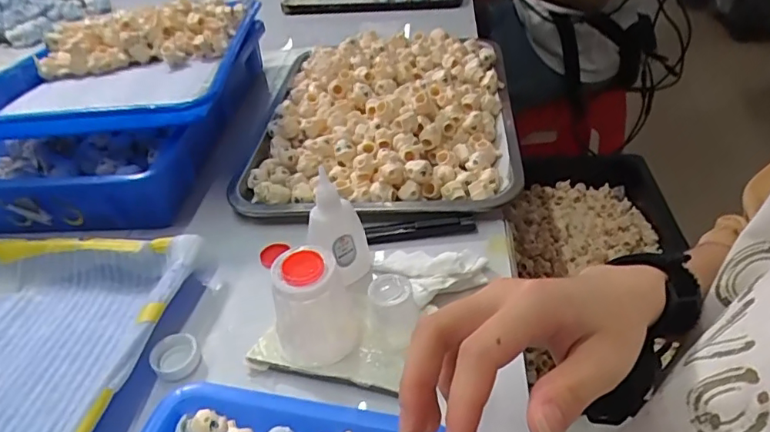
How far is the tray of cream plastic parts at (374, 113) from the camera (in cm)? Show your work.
Opposite edges: (231, 181), (522, 173)
Physical size ≈ 30.5 cm
Apparent size = √((522 - 231)² + (181 - 173)²) = 291 px
Focal length ≈ 530 px
Distance = focal length × physical size / apparent size = 530 × 30.5 / 291 = 55.5 cm
